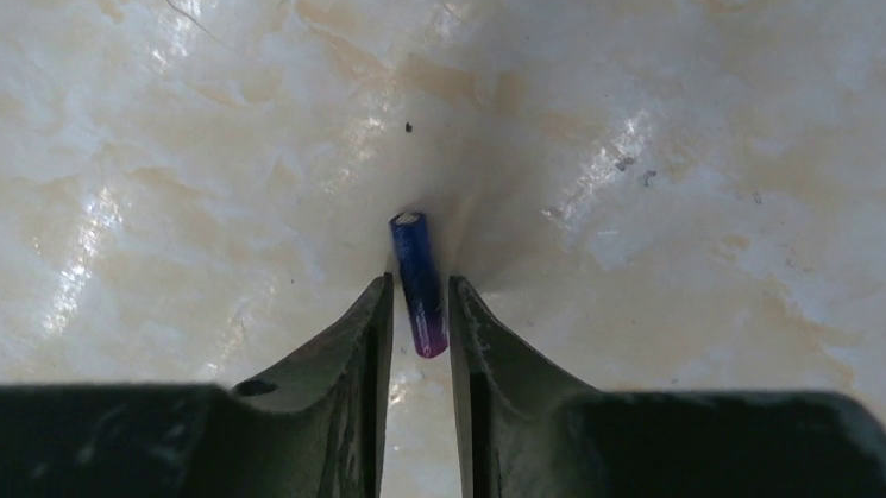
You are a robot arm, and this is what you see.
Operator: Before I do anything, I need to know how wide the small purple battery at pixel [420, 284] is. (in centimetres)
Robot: 1.1 cm
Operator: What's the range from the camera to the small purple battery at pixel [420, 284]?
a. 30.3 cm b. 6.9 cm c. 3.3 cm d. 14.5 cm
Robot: d
